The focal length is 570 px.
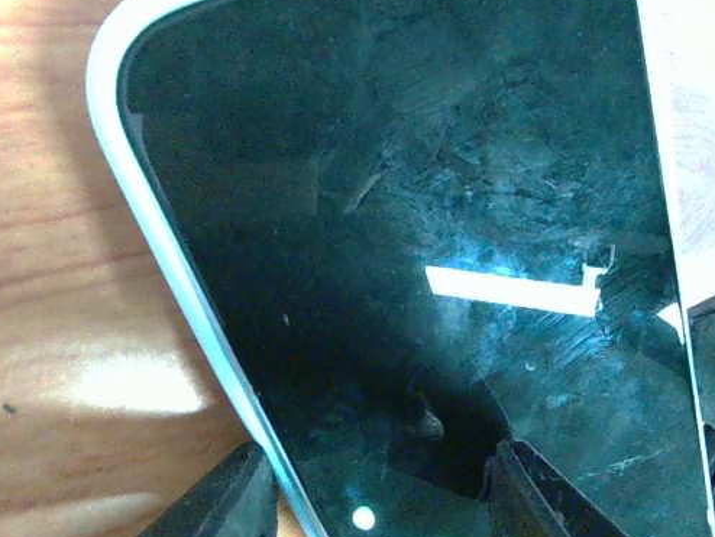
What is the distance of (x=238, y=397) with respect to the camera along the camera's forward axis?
83 mm

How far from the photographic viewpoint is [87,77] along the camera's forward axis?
0.066 m

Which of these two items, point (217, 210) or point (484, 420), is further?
point (484, 420)

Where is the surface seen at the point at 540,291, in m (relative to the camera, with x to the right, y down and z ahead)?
(0.030, 0.004, 0.091)

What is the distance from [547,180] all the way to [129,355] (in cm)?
6.6

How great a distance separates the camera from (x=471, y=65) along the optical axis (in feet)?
0.250

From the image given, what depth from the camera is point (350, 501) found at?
9.4 centimetres

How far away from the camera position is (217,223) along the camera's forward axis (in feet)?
0.242

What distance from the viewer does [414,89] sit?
0.075 meters

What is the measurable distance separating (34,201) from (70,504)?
0.133 feet

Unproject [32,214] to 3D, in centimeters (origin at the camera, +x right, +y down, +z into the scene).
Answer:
(-4.0, -0.7, 7.0)

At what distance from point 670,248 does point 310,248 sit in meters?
0.063

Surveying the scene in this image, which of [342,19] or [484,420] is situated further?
[484,420]

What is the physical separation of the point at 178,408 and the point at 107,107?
4.5cm

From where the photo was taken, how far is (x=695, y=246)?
0.839 ft

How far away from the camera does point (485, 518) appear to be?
0.103 m

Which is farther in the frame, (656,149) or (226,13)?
(656,149)

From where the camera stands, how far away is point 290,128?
0.073 metres

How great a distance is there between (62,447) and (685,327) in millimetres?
104

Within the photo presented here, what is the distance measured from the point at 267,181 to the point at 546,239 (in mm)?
44

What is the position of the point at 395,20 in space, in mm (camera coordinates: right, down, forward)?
(5, -31, 72)
